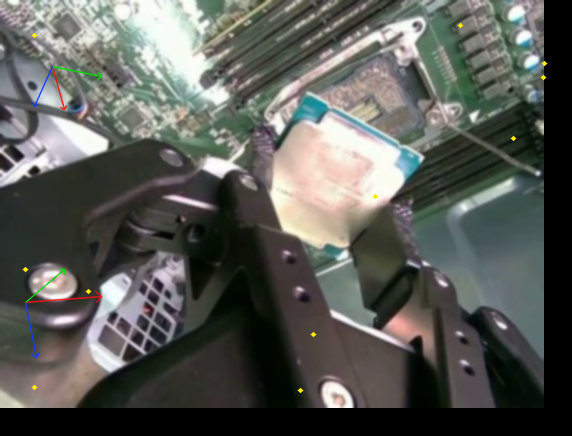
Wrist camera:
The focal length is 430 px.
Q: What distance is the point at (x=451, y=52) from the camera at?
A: 23.6 centimeters.
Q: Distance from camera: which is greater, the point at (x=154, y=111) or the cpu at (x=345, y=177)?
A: The point at (x=154, y=111).
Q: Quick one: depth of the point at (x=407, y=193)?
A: 28.6 centimeters.
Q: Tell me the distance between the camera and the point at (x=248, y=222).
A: 9.5 centimeters.
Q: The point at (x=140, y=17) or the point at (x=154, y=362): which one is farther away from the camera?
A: The point at (x=140, y=17).
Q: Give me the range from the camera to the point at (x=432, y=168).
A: 27.5 centimeters.
